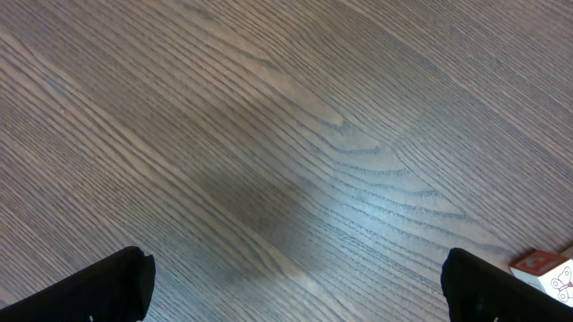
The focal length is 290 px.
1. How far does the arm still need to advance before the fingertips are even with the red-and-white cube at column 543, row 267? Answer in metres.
0.094 metres
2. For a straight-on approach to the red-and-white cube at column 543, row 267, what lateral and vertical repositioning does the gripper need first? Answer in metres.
right 0.200 metres, down 0.101 metres
